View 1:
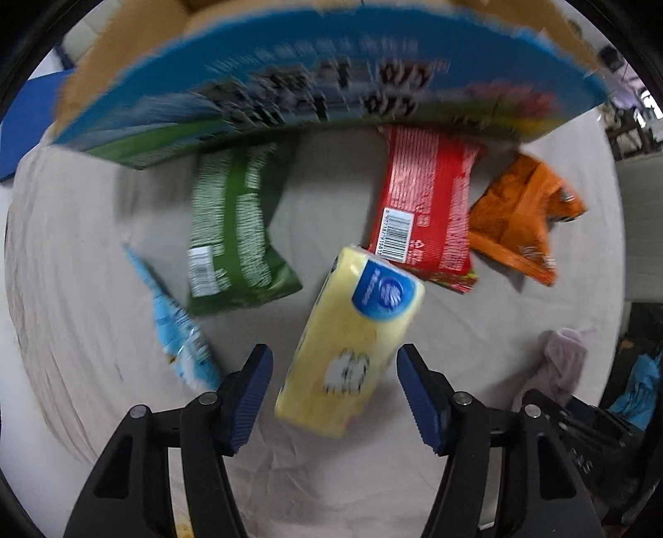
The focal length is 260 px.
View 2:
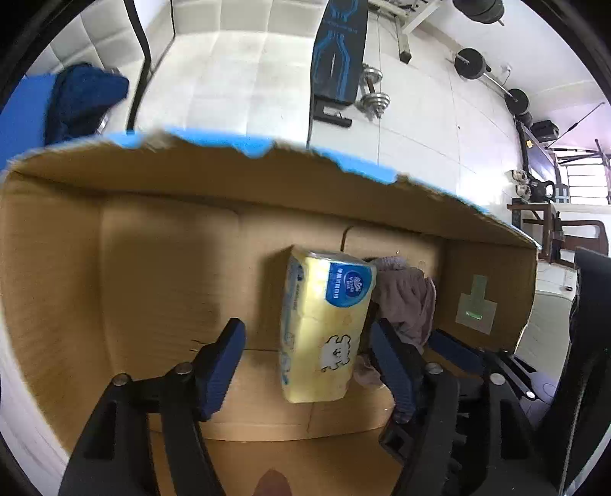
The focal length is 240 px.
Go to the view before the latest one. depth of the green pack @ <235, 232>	137 mm
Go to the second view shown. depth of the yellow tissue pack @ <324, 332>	120 mm
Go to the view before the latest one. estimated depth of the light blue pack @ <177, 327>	147 mm
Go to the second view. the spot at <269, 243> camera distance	170 mm
